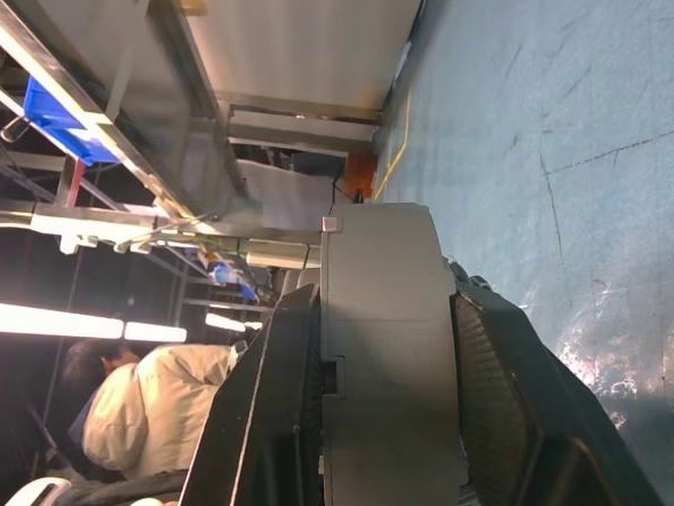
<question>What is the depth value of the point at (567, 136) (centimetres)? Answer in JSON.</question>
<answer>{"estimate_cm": 22}</answer>
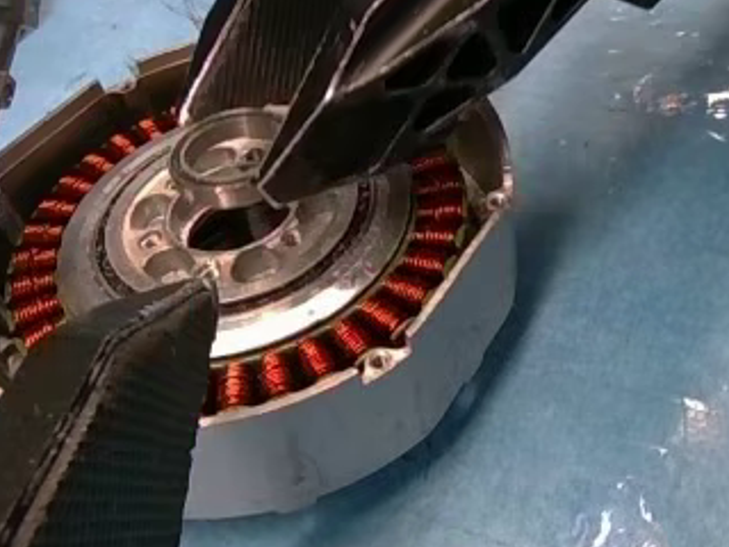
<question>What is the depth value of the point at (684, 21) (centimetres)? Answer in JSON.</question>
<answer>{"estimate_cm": 22}</answer>
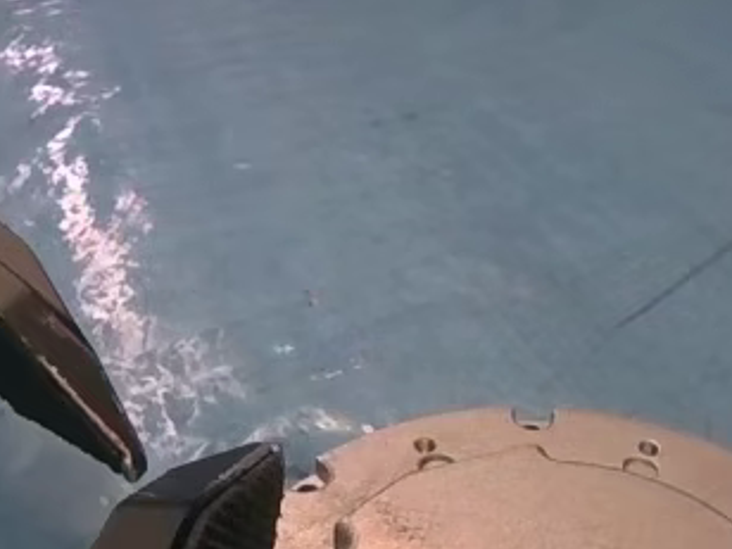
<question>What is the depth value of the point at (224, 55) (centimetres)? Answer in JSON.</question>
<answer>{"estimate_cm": 33}</answer>
